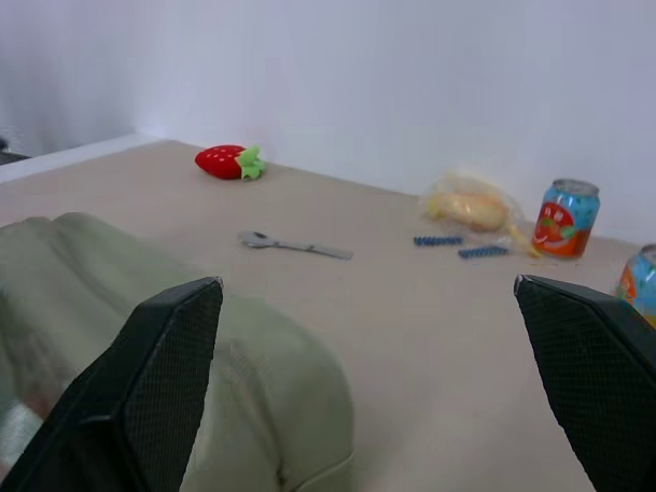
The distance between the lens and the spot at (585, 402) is 3.0 in.
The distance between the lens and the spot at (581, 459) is 3.1 in.
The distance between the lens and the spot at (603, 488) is 2.8 in.
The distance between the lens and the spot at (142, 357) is 2.6 in.
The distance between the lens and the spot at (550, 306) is 3.5 in.
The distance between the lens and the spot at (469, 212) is 22.3 in.
